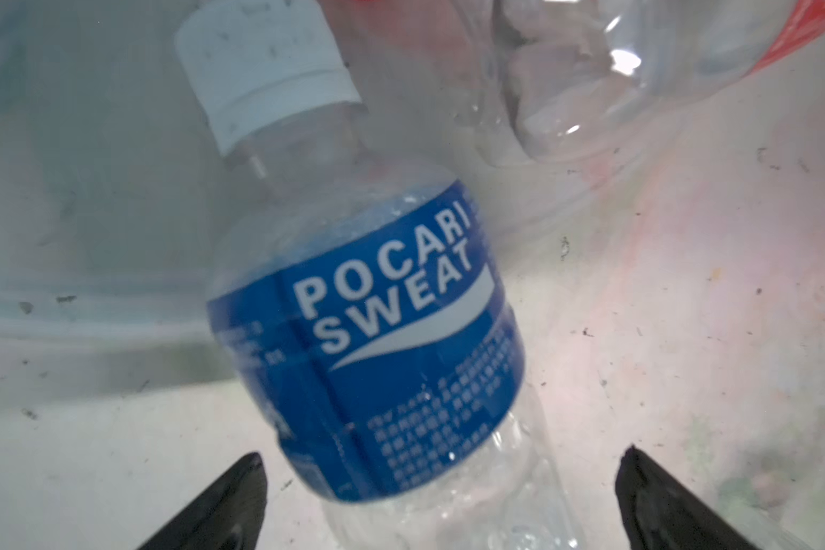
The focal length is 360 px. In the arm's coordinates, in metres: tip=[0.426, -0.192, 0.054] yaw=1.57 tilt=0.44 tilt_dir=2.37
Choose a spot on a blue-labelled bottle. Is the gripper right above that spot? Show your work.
Blue-labelled bottle: pixel (362, 316)
Spot straight below the gripper: (408, 379)
Error right in the image ≈ -0.021 m
Error up in the image ≈ 0.045 m
Image right, in the arm's axes = (cos(yaw), sin(yaw)) = (cos(1.57), sin(1.57)) = (0.001, 1.000)
Image up, in the arm's axes = (-sin(yaw), cos(yaw)) = (-1.000, 0.001)
Move = error right * image right + error up * image up = -0.021 * (0.001, 1.000) + 0.045 * (-1.000, 0.001) = (-0.045, -0.021) m
Goal = tip + move = (0.426, -0.192) + (-0.045, -0.021) = (0.381, -0.213) m
Distance to move = sqrt((-0.045)^2 + (-0.021)^2) = 0.050 m
Lined up (within 0.02 m)? 0.050 >= 0.02, so no
